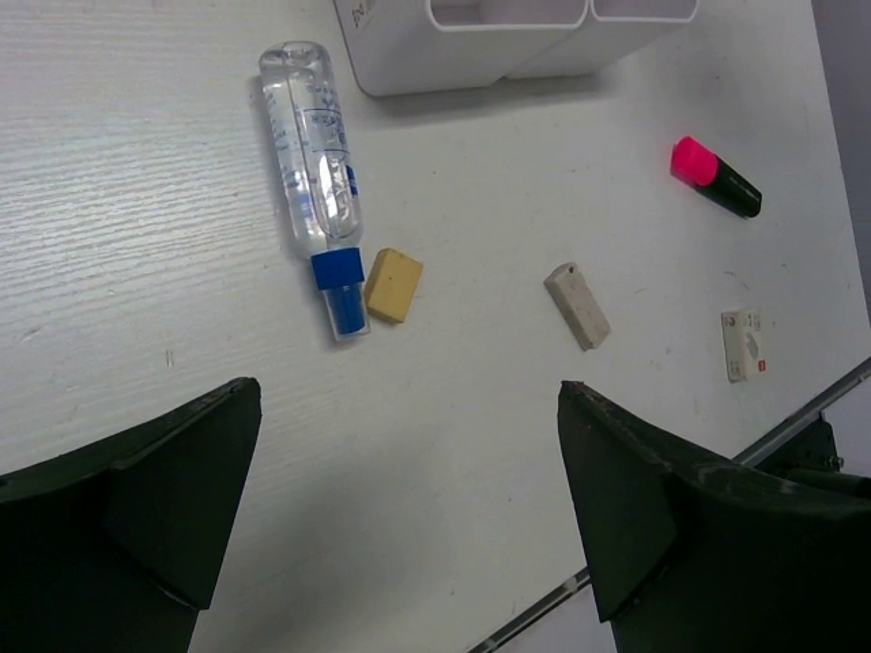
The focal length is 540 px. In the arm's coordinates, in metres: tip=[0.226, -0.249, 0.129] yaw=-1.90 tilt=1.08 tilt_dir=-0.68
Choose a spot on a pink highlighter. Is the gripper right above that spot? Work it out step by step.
Pink highlighter: pixel (697, 166)
Spot straight below the gripper: (281, 386)
Error right in the image ≈ 0.298 m
Error up in the image ≈ 0.162 m
Image right, in the arm's axes = (cos(yaw), sin(yaw)) = (cos(-1.90), sin(-1.90)) = (-0.323, -0.946)
Image up, in the arm's axes = (-sin(yaw), cos(yaw)) = (0.946, -0.323)
Move = error right · image right + error up · image up = 0.298 · (-0.323, -0.946) + 0.162 · (0.946, -0.323) = (0.057, -0.334) m
Target = tip + move = (0.226, -0.249) + (0.057, -0.334) = (0.283, -0.583) m
Length of the move = √(0.057² + (-0.334)²) = 0.339 m
Lined up (within 0.02 m)? 0.339 ≥ 0.02, so no
